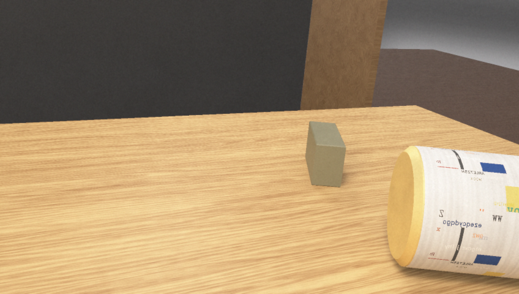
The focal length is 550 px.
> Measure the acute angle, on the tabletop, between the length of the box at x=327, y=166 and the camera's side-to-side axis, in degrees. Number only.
90
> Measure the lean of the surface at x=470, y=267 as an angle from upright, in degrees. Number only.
36
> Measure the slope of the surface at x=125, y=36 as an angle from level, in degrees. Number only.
90
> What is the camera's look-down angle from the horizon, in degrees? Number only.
18
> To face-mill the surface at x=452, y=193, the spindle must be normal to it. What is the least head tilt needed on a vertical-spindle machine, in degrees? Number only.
52
